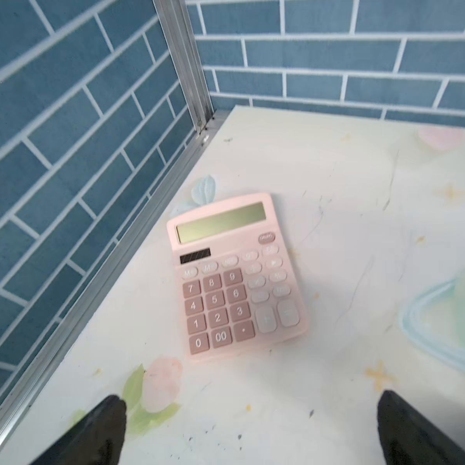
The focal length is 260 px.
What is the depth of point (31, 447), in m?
0.23
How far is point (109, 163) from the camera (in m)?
0.35
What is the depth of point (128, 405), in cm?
22.9
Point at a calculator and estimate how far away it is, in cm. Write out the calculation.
Location: (241, 305)
Edge pixels: (212, 203), (251, 349)
Size in the image = sqrt((251 - 212)^2 + (349 - 203)^2) = 151 px
Real size: about 14.4 cm
Depth = focal length * real size / size in the image = 260 * 14.4 / 151 = 24.8 cm
